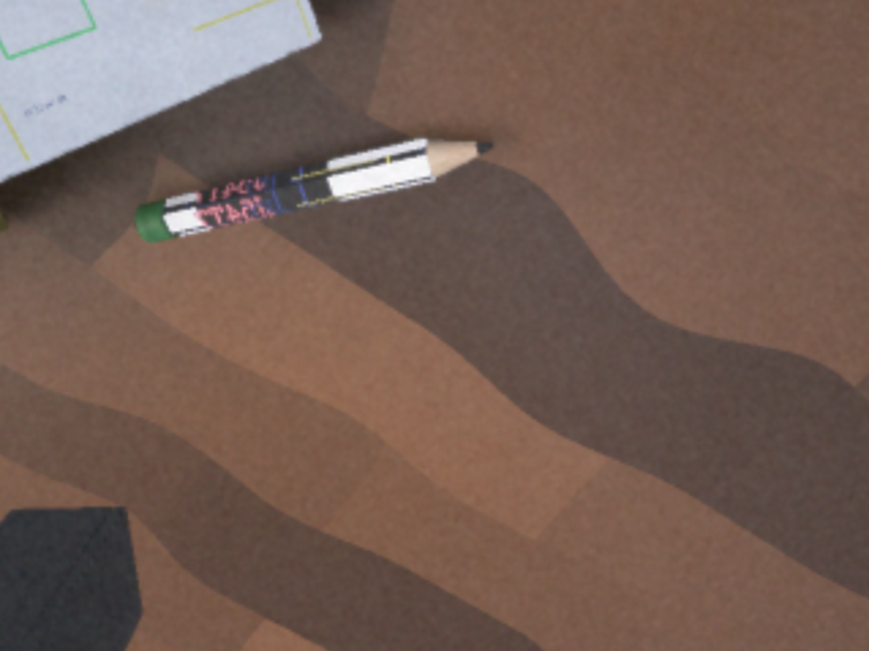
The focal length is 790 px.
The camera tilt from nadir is 32 degrees.
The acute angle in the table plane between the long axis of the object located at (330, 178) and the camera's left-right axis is 16 degrees.
